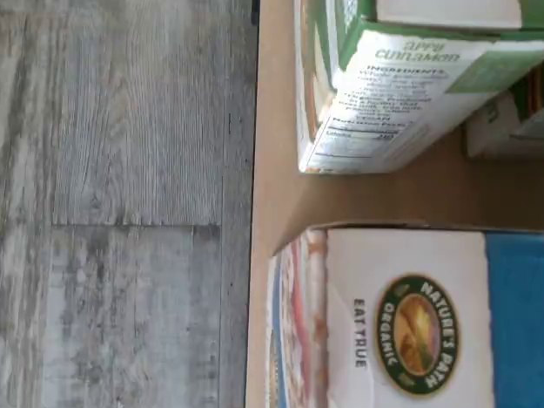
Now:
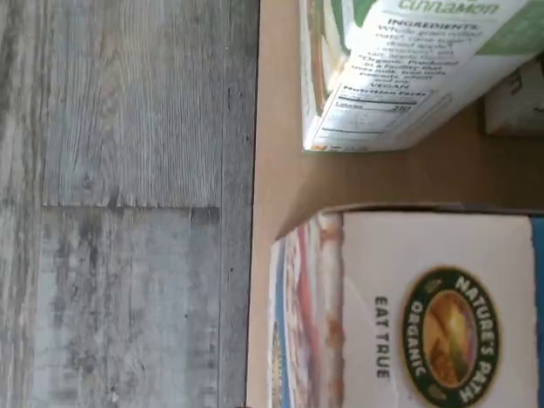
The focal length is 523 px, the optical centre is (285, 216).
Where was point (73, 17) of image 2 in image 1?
[83, 47]
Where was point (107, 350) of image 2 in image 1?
[113, 362]
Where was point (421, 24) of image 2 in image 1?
[395, 70]
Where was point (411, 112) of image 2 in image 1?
[394, 140]
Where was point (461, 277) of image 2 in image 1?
[426, 283]
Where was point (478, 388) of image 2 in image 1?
[441, 376]
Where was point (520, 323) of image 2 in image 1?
[475, 321]
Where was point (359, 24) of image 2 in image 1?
[343, 69]
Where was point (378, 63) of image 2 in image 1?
[361, 99]
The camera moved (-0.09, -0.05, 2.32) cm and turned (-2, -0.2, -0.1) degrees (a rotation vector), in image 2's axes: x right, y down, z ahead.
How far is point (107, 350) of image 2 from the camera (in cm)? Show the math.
In image 1: (113, 362)
Lens distortion: small
With the camera's turn undone = (113, 362) rotated by (2, 0.2, 0.1) degrees = (116, 342)
Disparity in x = 116 - 107 = 9 px, too small to triangulate
Depth by eye ≈ 38.3 cm
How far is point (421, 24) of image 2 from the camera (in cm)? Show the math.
In image 1: (395, 70)
Lens distortion: small
With the camera's turn undone = (395, 70) rotated by (2, 0.2, 0.1) degrees = (398, 50)
Disparity in y = 50 - 24 = 26 px
Pixels from centre = 50 - 216 = -166 px
Depth = (focal length × move down - pixels from centre × move ahead) / disparity = (523 × (-0.05) - (-166) × 2.32) / 26 = (-26.15 - (-385.12)) / 26 = 358.97 / 26 = 13.8 cm
